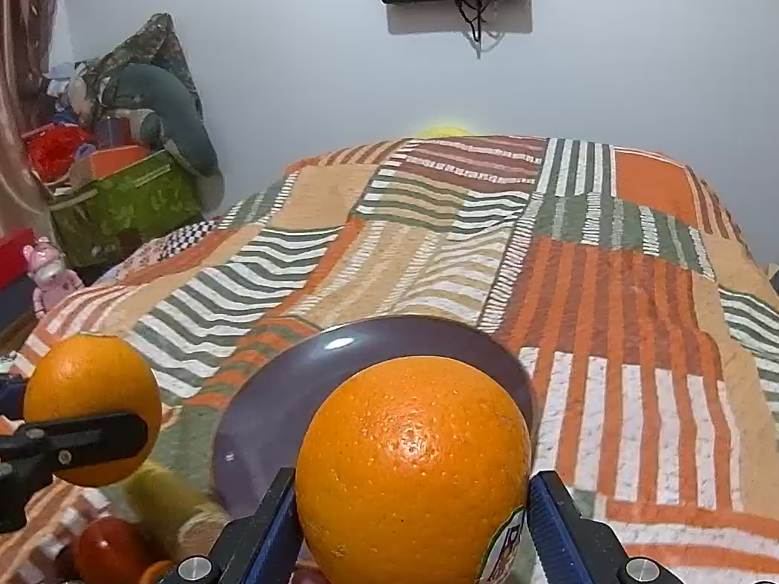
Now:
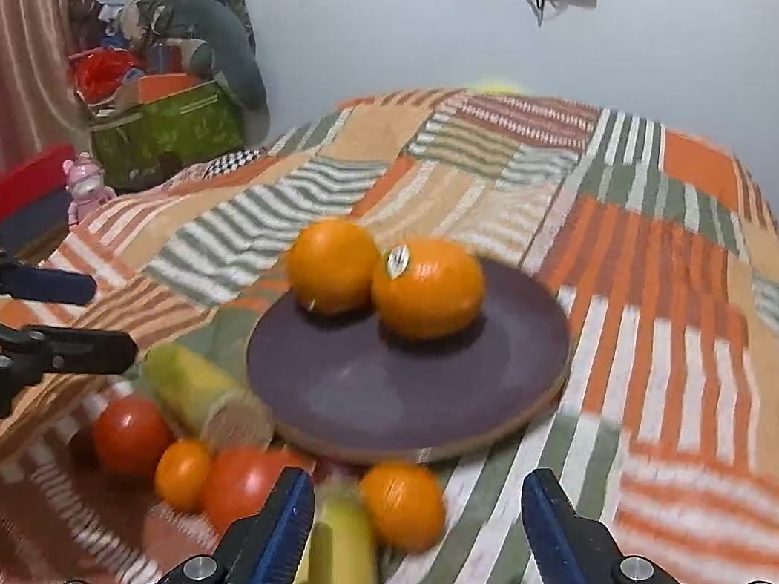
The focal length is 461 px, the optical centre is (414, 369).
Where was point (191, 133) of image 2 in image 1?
[147, 206]
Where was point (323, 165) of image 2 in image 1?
[274, 237]
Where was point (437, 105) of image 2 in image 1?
[382, 159]
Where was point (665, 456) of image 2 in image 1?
[645, 515]
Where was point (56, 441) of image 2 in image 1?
[42, 560]
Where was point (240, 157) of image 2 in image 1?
[191, 233]
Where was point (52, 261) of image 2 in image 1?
[18, 365]
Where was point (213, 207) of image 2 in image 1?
[167, 295]
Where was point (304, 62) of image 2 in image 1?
[251, 122]
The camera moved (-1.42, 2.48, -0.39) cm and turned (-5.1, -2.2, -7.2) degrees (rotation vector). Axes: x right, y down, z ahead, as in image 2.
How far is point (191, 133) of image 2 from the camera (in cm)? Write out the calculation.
Match in image 1: (147, 206)
Lens distortion: too large to triangulate
Estimated depth ≈ 128.8 cm
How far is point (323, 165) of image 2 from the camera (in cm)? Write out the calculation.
Match in image 1: (274, 237)
Lens distortion: too large to triangulate
Estimated depth ≈ 52.1 cm
